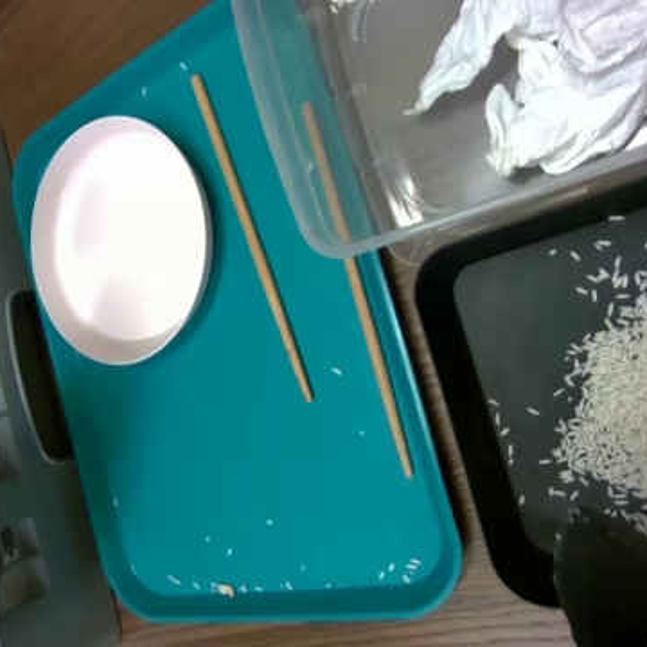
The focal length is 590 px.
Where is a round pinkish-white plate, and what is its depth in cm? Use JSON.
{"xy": [123, 234], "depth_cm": 46.1}
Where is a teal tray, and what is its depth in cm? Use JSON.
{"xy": [250, 493], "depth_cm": 41.7}
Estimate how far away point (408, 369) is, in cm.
33.9
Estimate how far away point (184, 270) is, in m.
0.43
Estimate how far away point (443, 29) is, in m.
0.32
